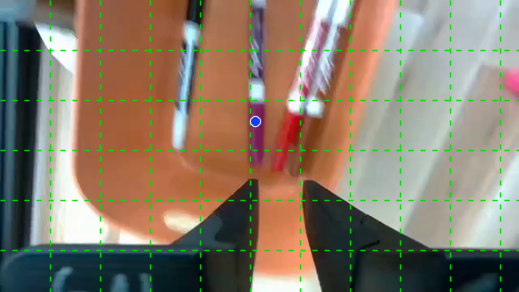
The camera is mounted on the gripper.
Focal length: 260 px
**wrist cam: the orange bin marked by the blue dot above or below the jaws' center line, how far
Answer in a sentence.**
In the wrist view, the vertical jog that puts the tool tip in line with the orange bin marked by the blue dot is 0.4in up.

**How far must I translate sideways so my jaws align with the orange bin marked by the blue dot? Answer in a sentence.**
Seen from the wrist camera, the orange bin marked by the blue dot is offset from the fingertips by 0.6in left.

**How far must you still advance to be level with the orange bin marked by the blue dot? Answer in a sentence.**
Projected onto the approach axis, the distance from the fingertips to the orange bin marked by the blue dot comes to 3.4in.

